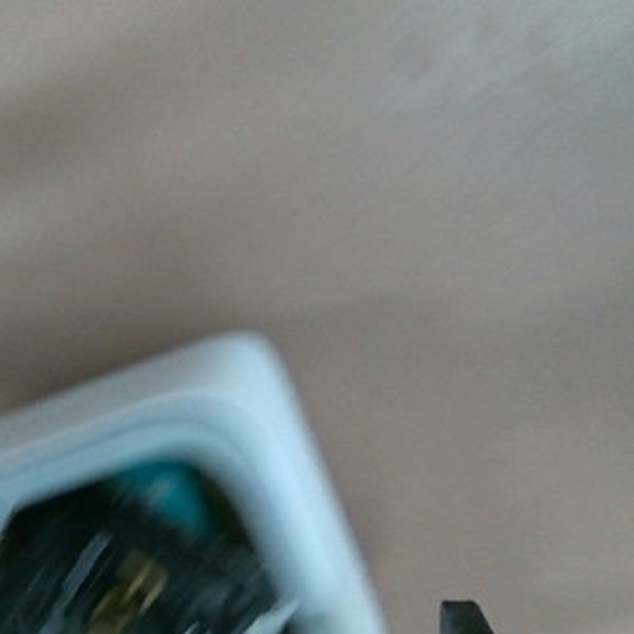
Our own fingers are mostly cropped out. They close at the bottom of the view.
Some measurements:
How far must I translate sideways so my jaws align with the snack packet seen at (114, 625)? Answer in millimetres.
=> left 27 mm
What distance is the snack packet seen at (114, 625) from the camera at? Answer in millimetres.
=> 167 mm
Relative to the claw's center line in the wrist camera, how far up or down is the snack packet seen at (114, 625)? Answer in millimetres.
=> down 3 mm
